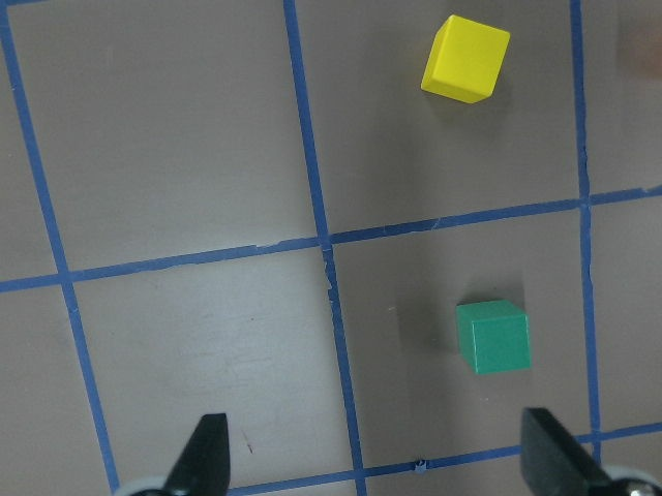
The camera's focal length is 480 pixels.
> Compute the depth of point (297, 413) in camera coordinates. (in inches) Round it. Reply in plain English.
From the lens, point (297, 413) is about 18 inches away.
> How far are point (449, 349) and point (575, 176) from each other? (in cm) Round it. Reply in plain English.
As the crow flies, point (449, 349) to point (575, 176) is 20 centimeters.
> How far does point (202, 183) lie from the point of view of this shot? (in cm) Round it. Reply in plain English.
The z-distance from the camera to point (202, 183) is 43 centimeters.
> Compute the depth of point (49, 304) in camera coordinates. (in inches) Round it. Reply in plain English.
The range from the camera to point (49, 304) is 17 inches.
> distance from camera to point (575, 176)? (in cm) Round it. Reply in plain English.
The depth of point (575, 176) is 44 centimeters.
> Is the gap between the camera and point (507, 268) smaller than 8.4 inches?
no
